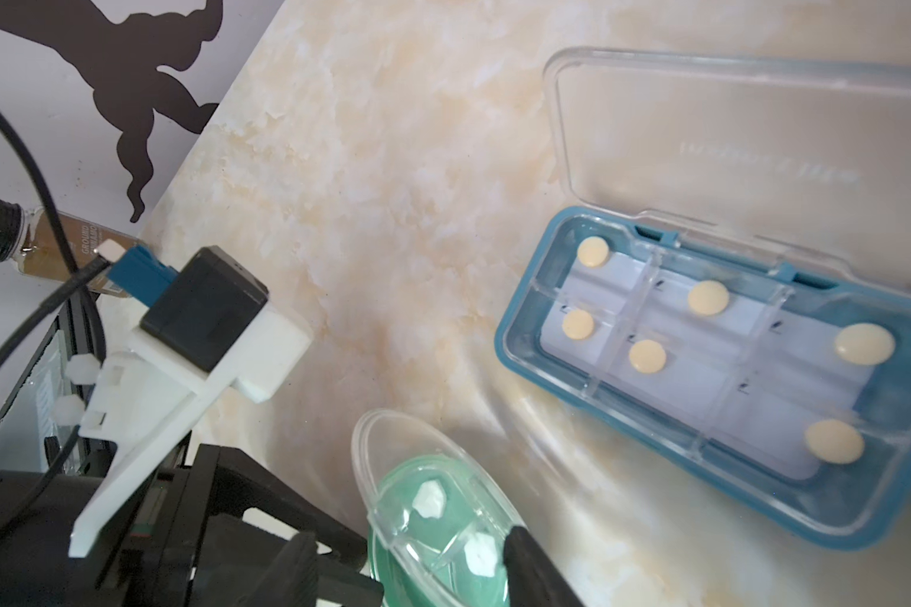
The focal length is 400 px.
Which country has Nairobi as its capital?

Kenya

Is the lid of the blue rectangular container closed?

No, its clear lid is open.

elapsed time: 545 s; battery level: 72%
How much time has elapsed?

The elapsed time is 545 seconds.

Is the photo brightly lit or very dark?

Brightly lit

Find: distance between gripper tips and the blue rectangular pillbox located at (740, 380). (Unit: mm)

around 118 mm

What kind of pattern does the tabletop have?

A beige and cream marbled pattern

